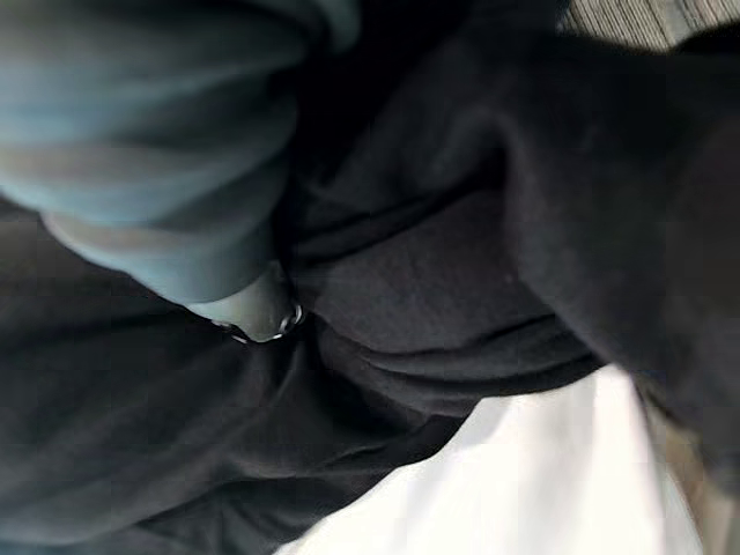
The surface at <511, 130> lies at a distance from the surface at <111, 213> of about 7.5 cm.
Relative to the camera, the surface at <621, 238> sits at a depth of 5.8 cm.
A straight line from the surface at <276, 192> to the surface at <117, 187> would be 2.9 cm long.
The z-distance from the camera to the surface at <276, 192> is 7.6 cm.
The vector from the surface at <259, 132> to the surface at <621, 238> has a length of 6.6 cm.
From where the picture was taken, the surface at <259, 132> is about 6.6 cm away.
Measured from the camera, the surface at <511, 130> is 6.2 cm away.
